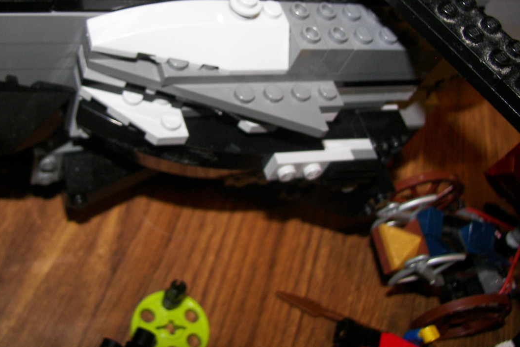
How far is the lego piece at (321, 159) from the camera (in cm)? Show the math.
Opposite edges: (263, 174), (373, 145)
Actual size ~ 3.2 cm
Size in the image = sqrt((373 - 263)**2 + (174 - 145)**2) = 114 px
Focal length ~ 650 px
Distance = focal length * actual size / size in the image = 650 * 3.2 / 114 = 18.2 cm
